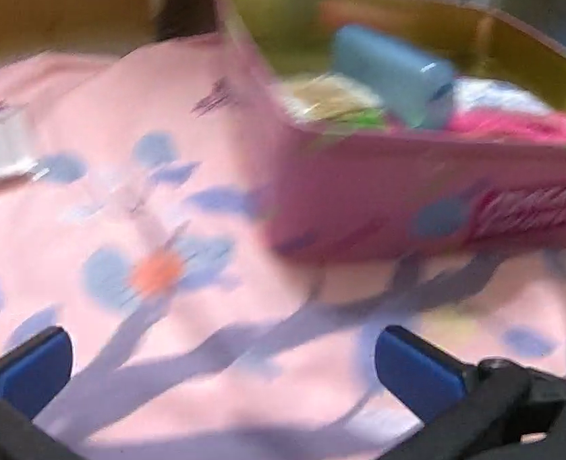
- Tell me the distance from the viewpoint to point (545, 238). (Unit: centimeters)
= 25.8
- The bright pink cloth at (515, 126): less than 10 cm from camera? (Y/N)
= N
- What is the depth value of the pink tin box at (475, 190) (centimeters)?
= 22.4
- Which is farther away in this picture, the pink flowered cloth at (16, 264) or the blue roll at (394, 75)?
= blue roll
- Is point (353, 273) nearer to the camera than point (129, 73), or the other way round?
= point (353, 273)
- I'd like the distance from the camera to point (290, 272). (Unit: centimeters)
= 22.5
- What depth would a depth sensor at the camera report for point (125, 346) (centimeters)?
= 18.3
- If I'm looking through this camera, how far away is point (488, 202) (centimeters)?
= 23.1
